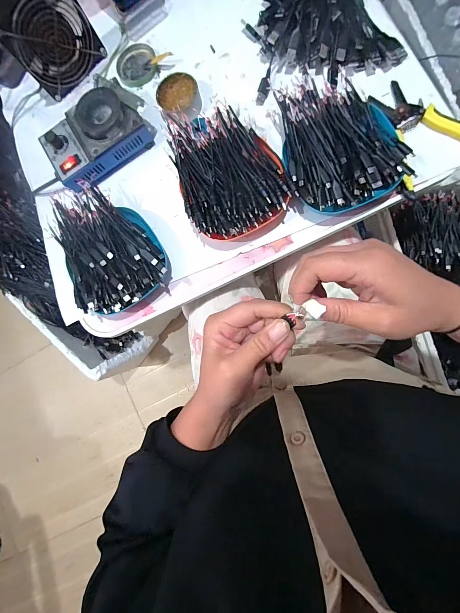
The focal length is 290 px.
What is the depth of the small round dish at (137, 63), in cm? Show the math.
Endpoints: (137, 43), (137, 88)
Real span ≈ 7.4 cm
Span in the image = 88 - 43 = 45 px
Distance from the camera = focal length × real span / span in the image = 290 × 7.4 / 45 = 47.7 cm
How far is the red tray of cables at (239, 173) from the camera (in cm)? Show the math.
Endpoints: (217, 107), (251, 233)
Real span ≈ 17.9 cm
Span in the image = √((251 - 217)² + (233 - 107)²) = 131 px
Distance from the camera = focal length × real span / span in the image = 290 × 17.9 / 131 = 39.6 cm
